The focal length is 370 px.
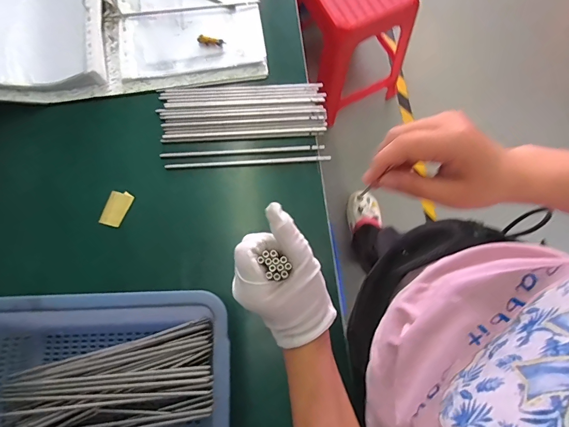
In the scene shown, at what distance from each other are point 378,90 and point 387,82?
0.042 metres

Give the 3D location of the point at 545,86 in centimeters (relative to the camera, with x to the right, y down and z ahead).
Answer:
(111.0, -54.0, 158.4)

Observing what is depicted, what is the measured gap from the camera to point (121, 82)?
596 mm

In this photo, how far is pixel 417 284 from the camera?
405 millimetres

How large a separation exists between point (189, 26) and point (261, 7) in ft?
0.408

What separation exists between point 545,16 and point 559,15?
0.216 ft

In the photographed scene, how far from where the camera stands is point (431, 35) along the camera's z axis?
5.752 ft

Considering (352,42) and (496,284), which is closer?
(496,284)

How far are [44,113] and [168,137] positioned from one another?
208 millimetres

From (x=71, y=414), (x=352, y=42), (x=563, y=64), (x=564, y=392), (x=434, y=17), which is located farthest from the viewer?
(x=434, y=17)

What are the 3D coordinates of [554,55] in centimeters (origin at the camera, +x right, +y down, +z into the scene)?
(106.2, -62.2, 146.6)

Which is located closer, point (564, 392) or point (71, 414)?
point (564, 392)

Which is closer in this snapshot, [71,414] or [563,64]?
[71,414]

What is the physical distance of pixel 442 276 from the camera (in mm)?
403

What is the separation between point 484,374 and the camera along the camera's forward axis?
240mm

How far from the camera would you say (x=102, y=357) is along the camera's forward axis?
1.552 feet

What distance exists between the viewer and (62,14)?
1.995 ft

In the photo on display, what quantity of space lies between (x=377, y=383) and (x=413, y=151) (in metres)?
0.244

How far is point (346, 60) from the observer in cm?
107.6

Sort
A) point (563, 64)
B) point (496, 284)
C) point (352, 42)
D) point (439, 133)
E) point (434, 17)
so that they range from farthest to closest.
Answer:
point (434, 17), point (563, 64), point (352, 42), point (496, 284), point (439, 133)

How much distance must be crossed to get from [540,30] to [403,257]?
1.547 meters

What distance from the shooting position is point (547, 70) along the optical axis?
153.0 cm

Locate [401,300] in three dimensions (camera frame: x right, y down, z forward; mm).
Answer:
(126, 94, 402)
